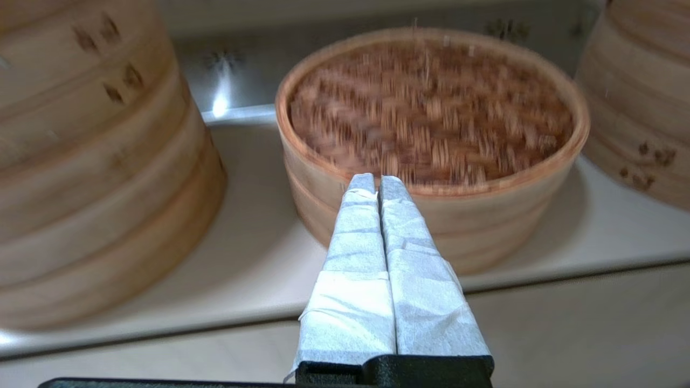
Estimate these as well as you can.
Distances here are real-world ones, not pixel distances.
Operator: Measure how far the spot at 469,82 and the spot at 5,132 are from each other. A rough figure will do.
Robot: about 34cm
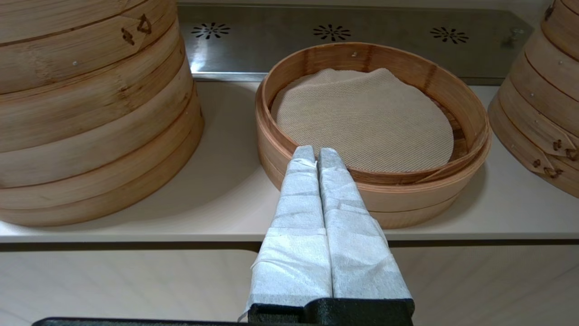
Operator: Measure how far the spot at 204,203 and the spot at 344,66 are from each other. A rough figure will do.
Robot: about 29cm
